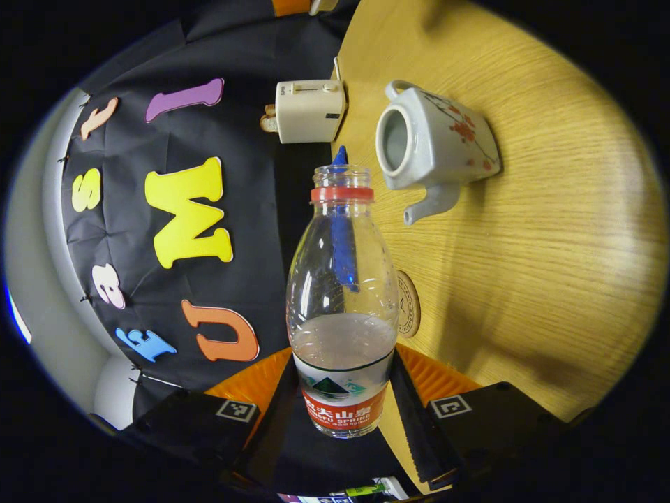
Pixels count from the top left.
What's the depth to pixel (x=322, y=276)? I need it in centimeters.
9.0
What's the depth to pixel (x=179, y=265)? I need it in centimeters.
56.8
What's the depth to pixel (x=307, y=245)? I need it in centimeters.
9.6
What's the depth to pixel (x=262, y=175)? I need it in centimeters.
55.1
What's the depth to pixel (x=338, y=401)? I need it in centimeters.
9.1
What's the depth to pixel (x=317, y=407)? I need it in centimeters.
9.8
